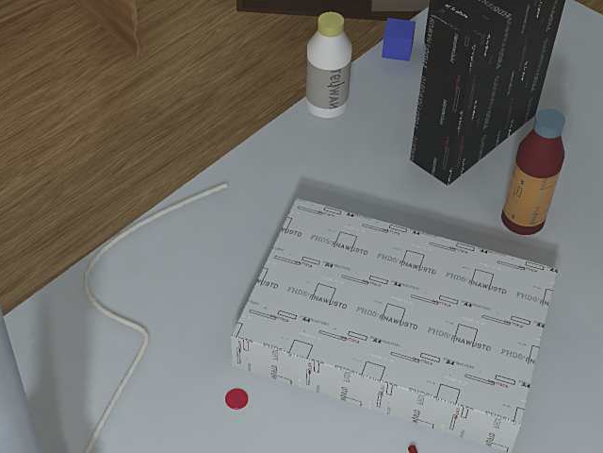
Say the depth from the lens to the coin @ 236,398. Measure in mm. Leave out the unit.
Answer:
1029
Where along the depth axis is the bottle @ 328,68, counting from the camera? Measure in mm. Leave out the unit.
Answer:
1232
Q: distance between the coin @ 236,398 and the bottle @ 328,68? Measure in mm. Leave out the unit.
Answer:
421
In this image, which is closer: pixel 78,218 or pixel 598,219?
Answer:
pixel 598,219
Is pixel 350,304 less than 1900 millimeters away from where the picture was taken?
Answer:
yes
